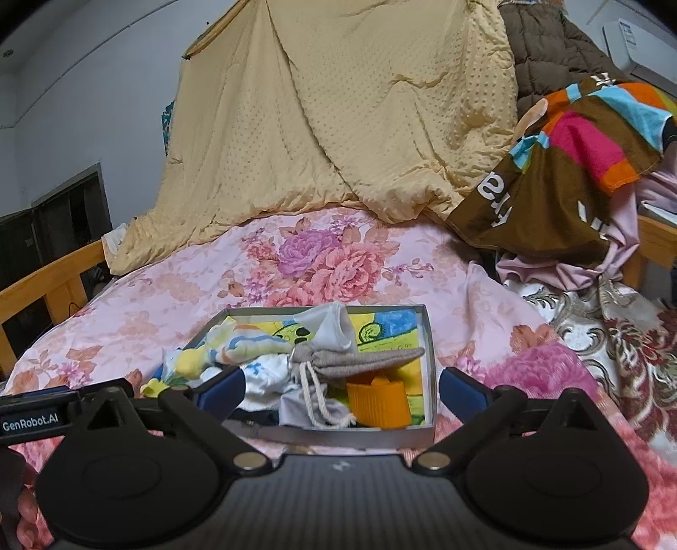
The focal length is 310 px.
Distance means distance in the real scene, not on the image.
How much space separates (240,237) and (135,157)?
1.021 meters

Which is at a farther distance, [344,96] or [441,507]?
[344,96]

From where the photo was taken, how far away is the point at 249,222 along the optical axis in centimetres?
75.0

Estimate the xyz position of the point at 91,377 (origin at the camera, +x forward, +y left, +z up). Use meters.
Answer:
(0.330, 0.357, -0.118)

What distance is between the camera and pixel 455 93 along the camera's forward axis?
0.661m

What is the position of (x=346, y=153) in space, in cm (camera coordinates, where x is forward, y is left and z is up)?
(76.0, -1.1, 36.6)

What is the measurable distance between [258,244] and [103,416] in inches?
25.34

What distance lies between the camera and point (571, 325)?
314 mm

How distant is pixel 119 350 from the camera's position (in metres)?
0.391

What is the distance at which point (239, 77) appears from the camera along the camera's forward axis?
33.85 inches

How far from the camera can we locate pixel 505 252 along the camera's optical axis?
502 millimetres

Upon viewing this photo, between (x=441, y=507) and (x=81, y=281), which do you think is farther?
(x=81, y=281)

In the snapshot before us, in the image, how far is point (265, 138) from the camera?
32.16 inches

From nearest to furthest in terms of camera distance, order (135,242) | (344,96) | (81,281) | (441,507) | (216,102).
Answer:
(441,507) → (81,281) → (135,242) → (344,96) → (216,102)

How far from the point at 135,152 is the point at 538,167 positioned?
1.581 m

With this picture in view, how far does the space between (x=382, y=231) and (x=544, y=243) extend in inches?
13.75

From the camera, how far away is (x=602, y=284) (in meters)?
0.316

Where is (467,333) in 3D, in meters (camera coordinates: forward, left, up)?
(0.424, -0.179, -0.056)

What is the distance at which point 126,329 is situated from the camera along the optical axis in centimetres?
43.4

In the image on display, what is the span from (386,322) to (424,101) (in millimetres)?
695

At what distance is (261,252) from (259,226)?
92 mm

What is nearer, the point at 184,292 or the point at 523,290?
the point at 523,290

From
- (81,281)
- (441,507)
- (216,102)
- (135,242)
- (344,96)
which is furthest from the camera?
(216,102)
